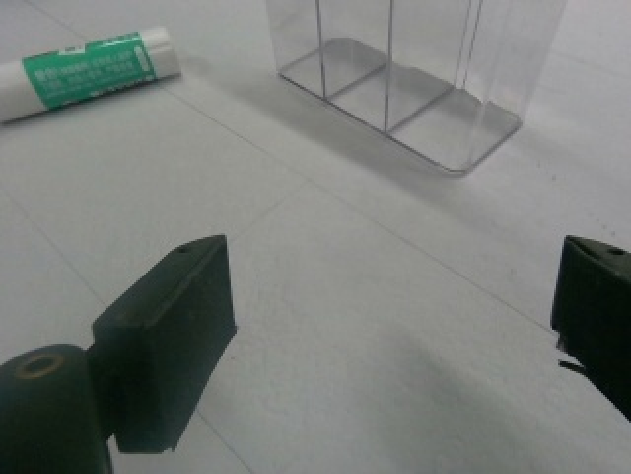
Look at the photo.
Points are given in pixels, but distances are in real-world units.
Query: How far is the spot at pixel (363, 79) located from the spot at pixel (493, 340)?
Result: 12.8cm
Query: How far is the spot at pixel (223, 222) located from the spot at pixel (470, 196)?
Result: 10.5cm
Query: How far is the spot at pixel (139, 93) located from the spot at pixel (574, 151)?
Result: 23.0cm
